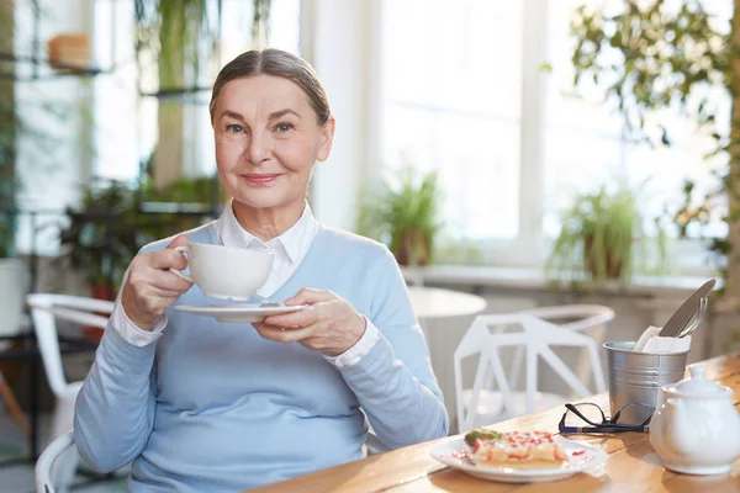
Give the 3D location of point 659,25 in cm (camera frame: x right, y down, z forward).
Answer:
(96, -73, 320)

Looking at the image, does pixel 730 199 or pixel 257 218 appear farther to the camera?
pixel 730 199

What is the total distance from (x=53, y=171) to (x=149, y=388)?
4.12 meters

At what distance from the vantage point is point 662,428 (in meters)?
1.20

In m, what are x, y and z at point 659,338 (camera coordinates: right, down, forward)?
(0.43, 0.14, 1.44)

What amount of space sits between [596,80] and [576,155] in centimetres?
78

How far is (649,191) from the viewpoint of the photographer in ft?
12.1

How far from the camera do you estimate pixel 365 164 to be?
174 inches

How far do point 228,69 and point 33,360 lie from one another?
291 centimetres

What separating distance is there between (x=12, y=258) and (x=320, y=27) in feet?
7.36

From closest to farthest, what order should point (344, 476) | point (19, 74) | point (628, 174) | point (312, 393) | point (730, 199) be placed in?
point (344, 476) → point (312, 393) → point (730, 199) → point (628, 174) → point (19, 74)

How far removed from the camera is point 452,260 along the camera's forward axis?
4.19 m

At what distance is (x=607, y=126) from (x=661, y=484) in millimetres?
2948

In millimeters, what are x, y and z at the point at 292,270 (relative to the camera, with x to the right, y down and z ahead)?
(-125, 39, 1572)

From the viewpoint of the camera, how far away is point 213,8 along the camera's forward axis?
4078 millimetres

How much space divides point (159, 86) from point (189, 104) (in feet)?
0.56

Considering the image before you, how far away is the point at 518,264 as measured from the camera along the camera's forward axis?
414 cm

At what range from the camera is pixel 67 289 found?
203 inches

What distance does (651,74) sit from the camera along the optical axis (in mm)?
3266

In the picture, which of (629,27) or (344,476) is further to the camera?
(629,27)

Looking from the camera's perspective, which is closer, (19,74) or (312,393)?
(312,393)

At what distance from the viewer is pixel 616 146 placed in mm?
3908

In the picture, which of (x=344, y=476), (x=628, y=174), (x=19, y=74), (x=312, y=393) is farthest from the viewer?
(x=19, y=74)
